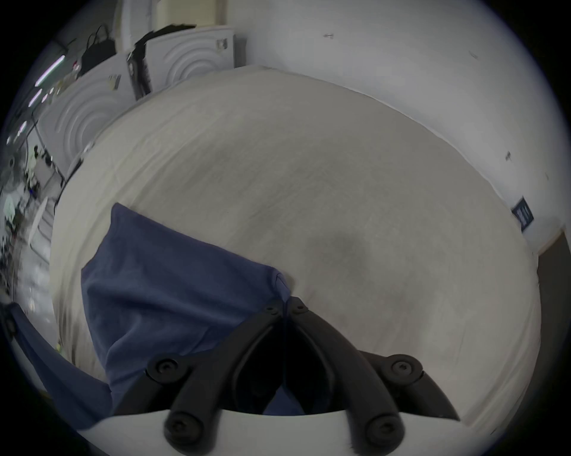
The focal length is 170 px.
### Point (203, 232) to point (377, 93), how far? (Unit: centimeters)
about 88.1 cm

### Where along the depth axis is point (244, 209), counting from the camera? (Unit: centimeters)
about 14.8 cm

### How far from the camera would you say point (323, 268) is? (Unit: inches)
about 4.9 in

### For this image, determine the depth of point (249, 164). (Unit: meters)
about 0.180 m

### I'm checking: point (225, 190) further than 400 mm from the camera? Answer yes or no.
no

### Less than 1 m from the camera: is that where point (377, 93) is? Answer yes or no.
yes

